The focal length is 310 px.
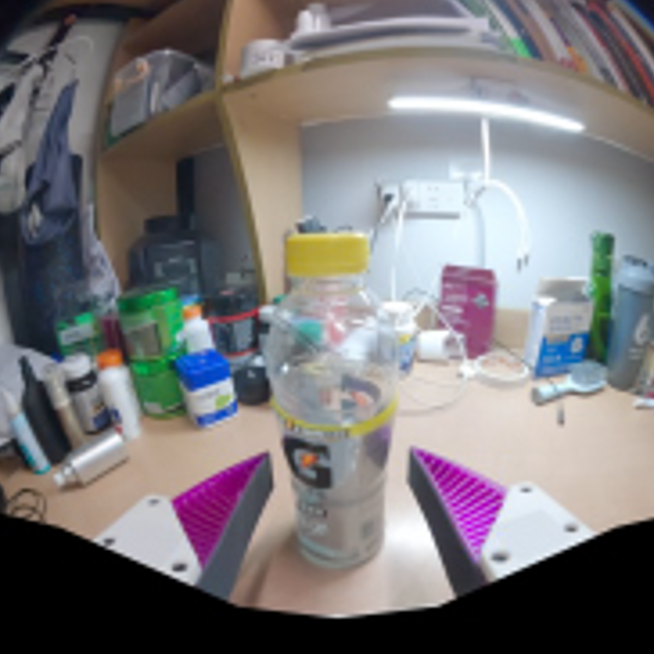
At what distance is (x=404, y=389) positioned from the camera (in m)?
0.46

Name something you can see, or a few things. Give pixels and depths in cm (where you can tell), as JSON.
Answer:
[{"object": "worktop", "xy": [512, 472], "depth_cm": 26.2}, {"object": "clear plastic bottle", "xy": [332, 436]}]

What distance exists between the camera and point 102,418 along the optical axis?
34.4 cm

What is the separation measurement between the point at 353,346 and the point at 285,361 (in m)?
0.03

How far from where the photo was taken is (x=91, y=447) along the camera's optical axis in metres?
0.27

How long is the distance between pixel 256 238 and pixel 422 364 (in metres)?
0.35

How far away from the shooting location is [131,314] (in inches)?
13.70

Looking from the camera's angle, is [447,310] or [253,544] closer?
[253,544]

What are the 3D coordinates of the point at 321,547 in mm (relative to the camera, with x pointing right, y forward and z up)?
(-6, 184, -158)

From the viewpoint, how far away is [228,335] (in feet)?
1.58

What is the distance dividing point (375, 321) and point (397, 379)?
1.42 inches

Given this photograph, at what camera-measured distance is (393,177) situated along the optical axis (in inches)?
25.15

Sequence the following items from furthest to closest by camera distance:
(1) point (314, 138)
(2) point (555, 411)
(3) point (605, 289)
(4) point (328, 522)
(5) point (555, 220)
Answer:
(1) point (314, 138) > (5) point (555, 220) > (3) point (605, 289) > (2) point (555, 411) > (4) point (328, 522)

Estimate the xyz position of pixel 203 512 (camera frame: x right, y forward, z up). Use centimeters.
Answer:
(-4.4, 8.9, -6.4)

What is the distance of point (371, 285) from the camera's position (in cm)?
73.2

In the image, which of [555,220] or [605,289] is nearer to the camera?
[605,289]

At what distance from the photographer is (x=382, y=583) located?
172mm

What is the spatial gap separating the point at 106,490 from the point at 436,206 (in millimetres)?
760
